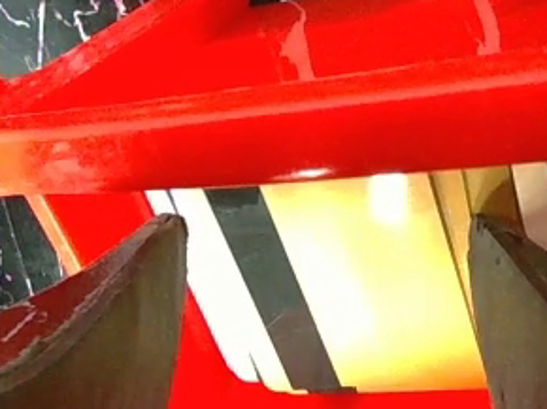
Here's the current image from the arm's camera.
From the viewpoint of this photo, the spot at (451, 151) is 7.4 cm away.
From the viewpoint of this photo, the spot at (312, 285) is 16.8 cm away.
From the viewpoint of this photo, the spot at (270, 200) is 15.5 cm away.
